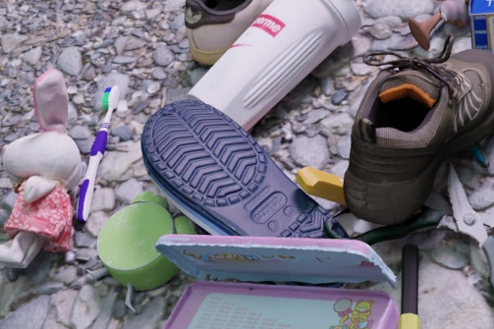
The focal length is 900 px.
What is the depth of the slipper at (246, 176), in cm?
85.2
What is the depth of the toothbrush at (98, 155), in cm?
99.3
